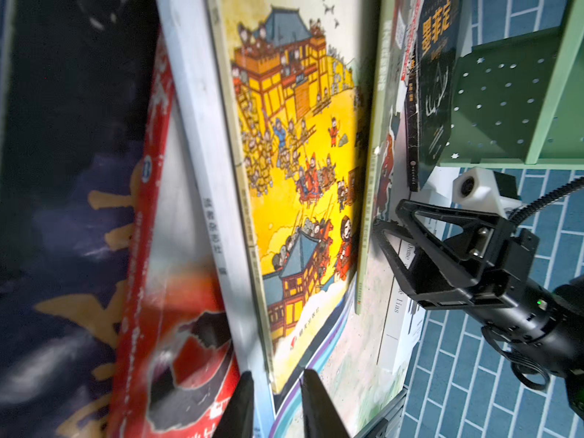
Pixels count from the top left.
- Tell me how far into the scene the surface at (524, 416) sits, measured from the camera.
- Maybe 54.5cm.
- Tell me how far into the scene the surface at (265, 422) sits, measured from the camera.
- Maybe 10.5cm.
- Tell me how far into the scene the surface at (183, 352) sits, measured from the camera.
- Maybe 8.6cm.
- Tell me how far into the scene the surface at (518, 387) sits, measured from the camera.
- Maybe 56.4cm.
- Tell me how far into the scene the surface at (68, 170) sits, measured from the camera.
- Maybe 6.4cm.
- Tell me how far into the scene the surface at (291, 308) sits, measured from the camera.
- Maybe 11.2cm.
